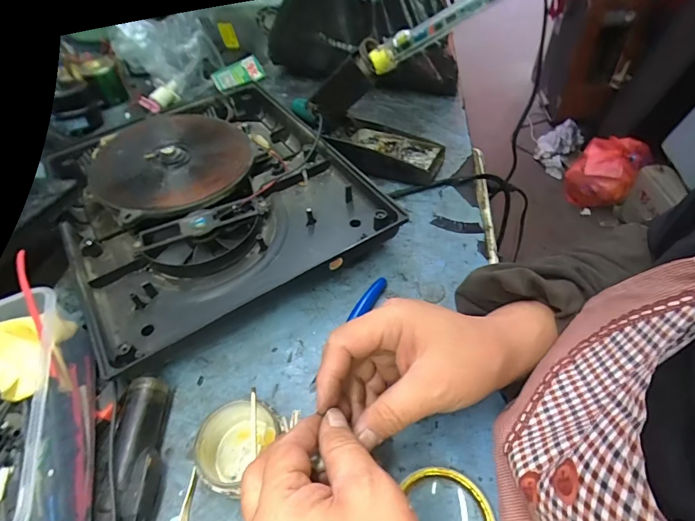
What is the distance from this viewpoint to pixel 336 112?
52.9 cm

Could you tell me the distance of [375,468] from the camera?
21.7cm

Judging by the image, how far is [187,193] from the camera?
45.5 cm

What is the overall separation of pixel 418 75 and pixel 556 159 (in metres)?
1.433

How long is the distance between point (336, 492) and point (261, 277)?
0.228 meters

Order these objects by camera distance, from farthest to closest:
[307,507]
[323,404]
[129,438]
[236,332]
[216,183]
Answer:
[216,183] > [236,332] > [129,438] > [323,404] > [307,507]

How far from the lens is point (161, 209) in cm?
44.0

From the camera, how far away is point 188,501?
0.970 feet

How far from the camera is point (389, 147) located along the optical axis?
546 mm

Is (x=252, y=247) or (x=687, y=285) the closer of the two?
(x=687, y=285)

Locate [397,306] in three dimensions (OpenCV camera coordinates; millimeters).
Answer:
(33, 31, 278)

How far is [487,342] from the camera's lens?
0.918ft

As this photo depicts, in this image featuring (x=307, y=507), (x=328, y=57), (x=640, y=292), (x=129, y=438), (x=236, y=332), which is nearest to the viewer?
(x=307, y=507)

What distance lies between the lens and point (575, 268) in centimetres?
32.4

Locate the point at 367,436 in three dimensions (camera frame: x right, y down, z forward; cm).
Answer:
(1.2, 11.1, 26.0)

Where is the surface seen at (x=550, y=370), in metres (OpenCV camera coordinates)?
(0.123, 0.067, 0.251)

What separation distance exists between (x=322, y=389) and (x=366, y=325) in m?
0.050

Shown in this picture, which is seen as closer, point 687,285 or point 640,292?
point 687,285

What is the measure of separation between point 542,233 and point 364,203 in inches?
49.21

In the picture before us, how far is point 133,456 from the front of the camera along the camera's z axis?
0.294 metres

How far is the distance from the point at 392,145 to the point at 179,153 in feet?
0.876

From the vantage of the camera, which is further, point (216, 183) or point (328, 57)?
point (328, 57)

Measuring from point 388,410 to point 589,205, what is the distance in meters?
1.654
